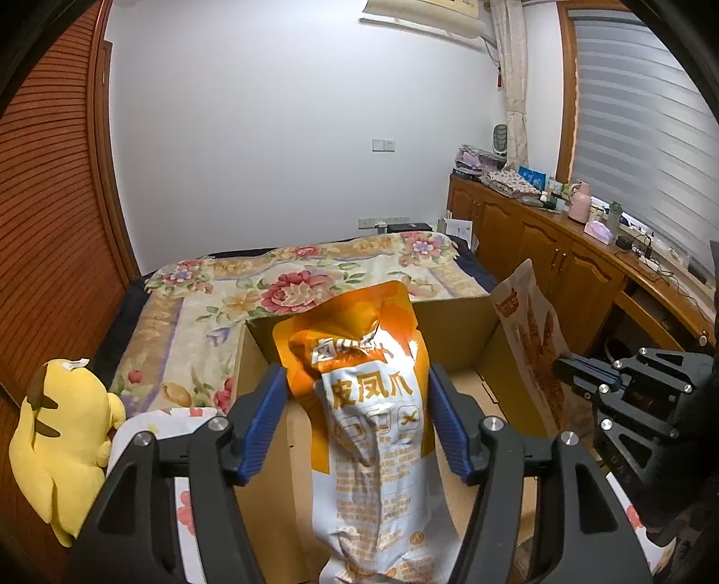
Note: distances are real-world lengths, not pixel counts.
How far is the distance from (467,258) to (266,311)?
0.92 m

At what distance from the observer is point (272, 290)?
3.217 feet

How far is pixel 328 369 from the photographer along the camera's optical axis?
107 mm

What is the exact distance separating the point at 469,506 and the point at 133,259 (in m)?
2.26

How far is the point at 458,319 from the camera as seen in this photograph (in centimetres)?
30.0

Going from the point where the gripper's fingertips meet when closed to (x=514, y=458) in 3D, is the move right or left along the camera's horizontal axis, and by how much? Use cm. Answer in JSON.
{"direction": "right", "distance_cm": 4.2}

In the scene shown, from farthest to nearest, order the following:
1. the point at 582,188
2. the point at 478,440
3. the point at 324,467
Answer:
the point at 582,188
the point at 324,467
the point at 478,440

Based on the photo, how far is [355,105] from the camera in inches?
60.12

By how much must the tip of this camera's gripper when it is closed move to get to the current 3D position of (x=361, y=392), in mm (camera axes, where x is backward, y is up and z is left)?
(33, 0, -2)

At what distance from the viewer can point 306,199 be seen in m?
1.84

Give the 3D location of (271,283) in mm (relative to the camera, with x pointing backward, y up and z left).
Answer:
(-1015, 55, 327)

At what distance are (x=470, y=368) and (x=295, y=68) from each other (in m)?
1.89

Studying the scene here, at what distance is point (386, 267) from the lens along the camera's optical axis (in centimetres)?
113.1

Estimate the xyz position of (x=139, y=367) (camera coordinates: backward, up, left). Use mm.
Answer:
(-539, -180, 569)

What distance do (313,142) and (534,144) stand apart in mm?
1583

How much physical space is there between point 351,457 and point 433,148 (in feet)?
7.22

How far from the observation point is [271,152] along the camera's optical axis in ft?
5.18

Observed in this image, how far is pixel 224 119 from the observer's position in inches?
52.66

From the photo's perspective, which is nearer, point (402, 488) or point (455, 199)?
point (402, 488)

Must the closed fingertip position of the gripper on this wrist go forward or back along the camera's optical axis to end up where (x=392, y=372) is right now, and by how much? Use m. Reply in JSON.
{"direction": "back", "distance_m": 0.028}

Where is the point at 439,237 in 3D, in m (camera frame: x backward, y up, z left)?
(-1.330, 0.304, -0.416)

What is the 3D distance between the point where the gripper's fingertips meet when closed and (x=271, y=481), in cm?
14.6

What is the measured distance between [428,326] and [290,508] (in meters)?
0.24

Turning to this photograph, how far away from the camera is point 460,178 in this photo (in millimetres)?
1886

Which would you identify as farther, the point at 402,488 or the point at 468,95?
the point at 468,95

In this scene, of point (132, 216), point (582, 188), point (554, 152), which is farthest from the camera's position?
point (132, 216)

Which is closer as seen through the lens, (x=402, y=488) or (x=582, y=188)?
(x=402, y=488)
